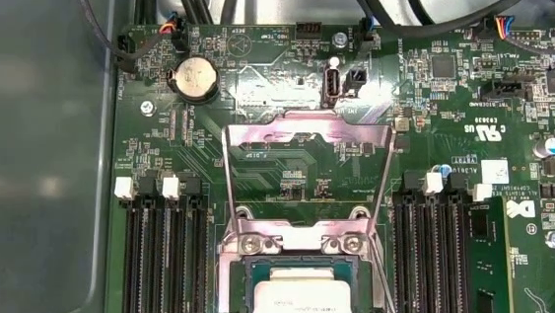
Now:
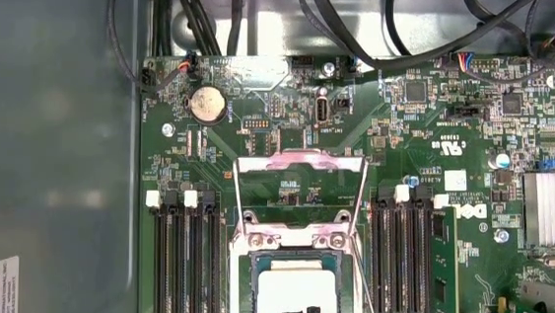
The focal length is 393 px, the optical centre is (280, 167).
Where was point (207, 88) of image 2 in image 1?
[196, 59]
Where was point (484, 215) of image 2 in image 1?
[532, 214]
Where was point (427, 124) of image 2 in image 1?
[458, 105]
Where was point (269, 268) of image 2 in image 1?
[268, 277]
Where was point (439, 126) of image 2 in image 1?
[472, 107]
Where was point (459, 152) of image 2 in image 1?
[498, 138]
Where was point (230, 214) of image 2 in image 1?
[220, 211]
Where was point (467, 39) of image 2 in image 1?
[504, 4]
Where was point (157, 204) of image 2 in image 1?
[128, 195]
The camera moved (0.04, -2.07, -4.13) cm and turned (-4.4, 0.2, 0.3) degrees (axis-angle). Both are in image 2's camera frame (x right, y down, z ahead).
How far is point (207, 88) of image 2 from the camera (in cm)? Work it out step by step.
In image 1: (196, 59)
Lens distortion: small
Corrected for the turn = (196, 59) rotated by (4.4, -0.2, -0.3) degrees = (192, 26)
Disparity in y = 26 - 88 = -62 px
Pixels from centre = 26 - 167 = -141 px
Depth = (focal length * move down - pixels from centre * move ahead) / disparity = (393 * (-2.07) - (-141) * (-4.13)) / (-62) = (-813.51 - 582.33) / (-62) = -1395.84 / (-62) = 22.5 cm
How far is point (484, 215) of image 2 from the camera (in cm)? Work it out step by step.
In image 1: (532, 214)
Lens distortion: small
Corrected for the turn = (532, 214) rotated by (4.4, -0.2, -0.3) degrees = (529, 182)
Disparity in x = 529 - 484 = 45 px
Pixels from centre = 529 - 280 = 249 px
Depth = (focal length * move right - pixels from centre * move ahead) / disparity = (393 * 0.04 - 249 * (-4.13)) / 45 = (15.72 - (-1028.37)) / 45 = 1044.09 / 45 = 23.2 cm
